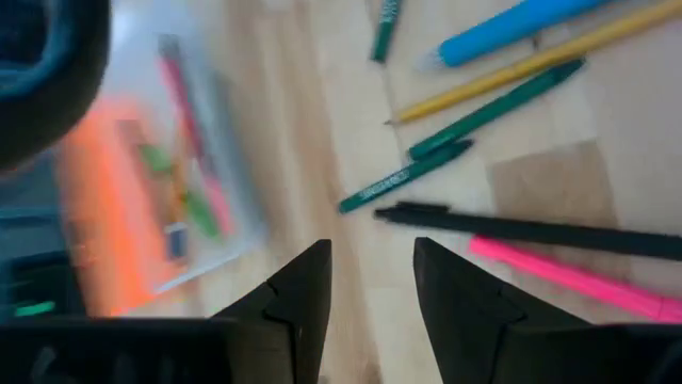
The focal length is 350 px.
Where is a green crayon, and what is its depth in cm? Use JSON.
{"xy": [451, 150], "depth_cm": 17.6}
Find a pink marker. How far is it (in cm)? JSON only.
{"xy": [643, 303], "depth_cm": 13.5}
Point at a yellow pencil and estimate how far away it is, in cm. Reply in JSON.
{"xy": [588, 42], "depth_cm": 14.1}
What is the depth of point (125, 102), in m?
0.34
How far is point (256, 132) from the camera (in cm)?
26.3
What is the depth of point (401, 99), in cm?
19.5
